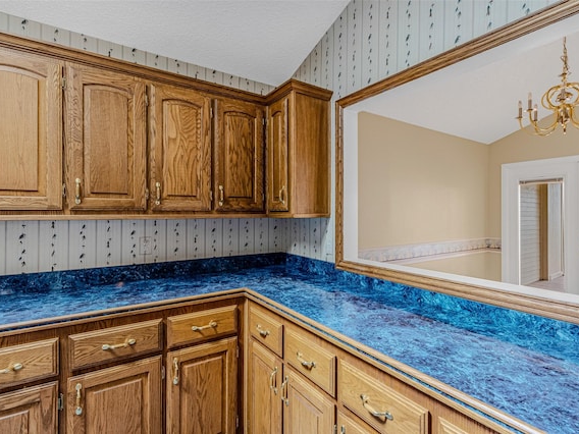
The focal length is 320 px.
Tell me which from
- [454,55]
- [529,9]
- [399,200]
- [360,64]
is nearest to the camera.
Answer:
[529,9]

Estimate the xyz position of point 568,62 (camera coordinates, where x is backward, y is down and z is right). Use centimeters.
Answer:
(-276, -136, 246)

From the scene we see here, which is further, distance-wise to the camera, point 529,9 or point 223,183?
point 223,183

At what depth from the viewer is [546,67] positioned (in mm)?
2858

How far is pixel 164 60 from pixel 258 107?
2.39 ft

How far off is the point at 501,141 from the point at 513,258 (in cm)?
161

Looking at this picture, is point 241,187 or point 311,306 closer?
point 311,306

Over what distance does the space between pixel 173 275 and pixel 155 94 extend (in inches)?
47.7

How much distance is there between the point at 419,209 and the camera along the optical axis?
3699 millimetres

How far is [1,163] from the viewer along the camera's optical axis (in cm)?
158

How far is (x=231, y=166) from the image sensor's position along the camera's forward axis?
2.24m

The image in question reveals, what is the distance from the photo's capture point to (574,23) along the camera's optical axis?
3.69 ft

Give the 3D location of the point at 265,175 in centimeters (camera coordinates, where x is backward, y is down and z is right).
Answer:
(-239, -31, -18)

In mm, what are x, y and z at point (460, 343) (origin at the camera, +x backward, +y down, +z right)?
(-1103, 443, 596)

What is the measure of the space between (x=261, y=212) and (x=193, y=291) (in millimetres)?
782

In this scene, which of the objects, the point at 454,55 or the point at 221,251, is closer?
the point at 454,55

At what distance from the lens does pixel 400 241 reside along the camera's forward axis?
3.49 meters

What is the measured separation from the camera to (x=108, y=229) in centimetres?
214

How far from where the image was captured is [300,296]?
5.72 feet

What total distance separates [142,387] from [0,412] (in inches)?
20.9

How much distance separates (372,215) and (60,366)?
2.67m

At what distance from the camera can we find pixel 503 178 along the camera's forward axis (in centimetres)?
431

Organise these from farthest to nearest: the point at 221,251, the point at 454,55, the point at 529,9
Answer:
the point at 221,251 > the point at 454,55 > the point at 529,9
